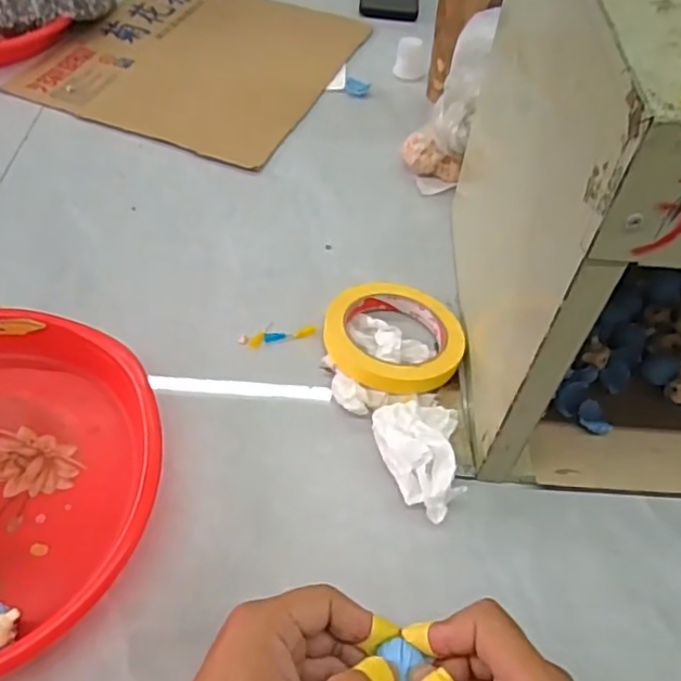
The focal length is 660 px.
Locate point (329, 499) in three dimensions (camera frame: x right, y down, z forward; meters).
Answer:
(-0.008, 0.106, 0.442)

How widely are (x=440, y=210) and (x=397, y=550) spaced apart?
337mm

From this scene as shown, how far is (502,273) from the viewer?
581mm

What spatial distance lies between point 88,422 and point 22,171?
30.3 centimetres

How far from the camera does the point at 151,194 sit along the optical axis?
24.32 inches

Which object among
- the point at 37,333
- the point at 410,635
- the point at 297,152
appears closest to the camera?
the point at 410,635

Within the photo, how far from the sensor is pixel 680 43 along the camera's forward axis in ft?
0.91

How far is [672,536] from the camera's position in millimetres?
439

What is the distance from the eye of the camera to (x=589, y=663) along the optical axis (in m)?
0.38

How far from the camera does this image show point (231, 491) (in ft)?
1.44

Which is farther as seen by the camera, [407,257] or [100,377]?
[407,257]

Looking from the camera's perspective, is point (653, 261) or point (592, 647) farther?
point (592, 647)

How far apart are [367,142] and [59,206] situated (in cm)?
30.7

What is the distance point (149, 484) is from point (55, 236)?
0.915 ft

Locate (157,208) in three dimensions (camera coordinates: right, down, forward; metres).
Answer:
(-0.168, -0.121, 0.608)

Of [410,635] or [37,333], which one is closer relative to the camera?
[410,635]

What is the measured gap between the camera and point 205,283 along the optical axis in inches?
21.77

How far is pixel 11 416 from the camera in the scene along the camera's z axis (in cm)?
45.9

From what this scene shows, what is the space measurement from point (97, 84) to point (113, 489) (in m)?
0.49

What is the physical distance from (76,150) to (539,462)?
51.7 cm

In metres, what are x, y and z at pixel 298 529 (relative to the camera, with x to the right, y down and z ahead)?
(-0.027, 0.122, 0.427)

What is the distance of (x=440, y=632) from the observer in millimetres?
326

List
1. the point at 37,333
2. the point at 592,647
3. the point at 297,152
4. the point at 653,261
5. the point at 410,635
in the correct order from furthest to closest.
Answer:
the point at 297,152, the point at 37,333, the point at 592,647, the point at 410,635, the point at 653,261
